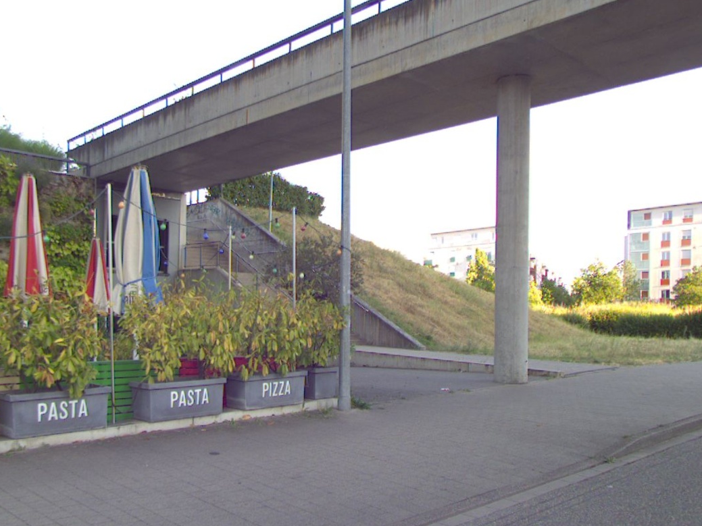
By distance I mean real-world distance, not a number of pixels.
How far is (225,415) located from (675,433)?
5.27m

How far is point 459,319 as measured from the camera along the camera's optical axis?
2464 cm

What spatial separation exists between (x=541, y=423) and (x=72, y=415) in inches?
210

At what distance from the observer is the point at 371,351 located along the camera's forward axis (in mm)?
17223

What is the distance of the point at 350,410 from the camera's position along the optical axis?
28.6 ft

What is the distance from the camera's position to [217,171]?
2090cm

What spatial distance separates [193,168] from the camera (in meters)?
20.4

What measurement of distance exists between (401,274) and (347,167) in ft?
64.3

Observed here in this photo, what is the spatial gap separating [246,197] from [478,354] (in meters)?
14.1

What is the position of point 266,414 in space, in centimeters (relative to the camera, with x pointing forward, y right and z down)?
(815, -105, 180)

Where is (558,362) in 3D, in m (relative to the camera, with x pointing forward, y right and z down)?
(15.88, 4.72, 2.24)

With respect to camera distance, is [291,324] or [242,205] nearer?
[291,324]

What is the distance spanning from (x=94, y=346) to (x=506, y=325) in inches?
326

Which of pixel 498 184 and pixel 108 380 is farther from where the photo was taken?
pixel 498 184

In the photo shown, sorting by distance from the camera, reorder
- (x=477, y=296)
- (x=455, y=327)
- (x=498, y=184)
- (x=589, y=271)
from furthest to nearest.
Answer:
(x=589, y=271) > (x=477, y=296) > (x=455, y=327) > (x=498, y=184)

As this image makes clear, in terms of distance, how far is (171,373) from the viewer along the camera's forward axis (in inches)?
305

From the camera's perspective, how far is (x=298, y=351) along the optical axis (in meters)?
8.34

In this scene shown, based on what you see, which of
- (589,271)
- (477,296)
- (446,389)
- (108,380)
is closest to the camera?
(108,380)

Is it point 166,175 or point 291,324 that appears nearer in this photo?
point 291,324

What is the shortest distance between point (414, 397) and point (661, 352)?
13.3 metres

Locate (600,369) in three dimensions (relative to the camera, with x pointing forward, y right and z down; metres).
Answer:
(14.61, 5.20, 2.18)

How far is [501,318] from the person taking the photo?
12824 millimetres

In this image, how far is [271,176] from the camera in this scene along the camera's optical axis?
29.5 m
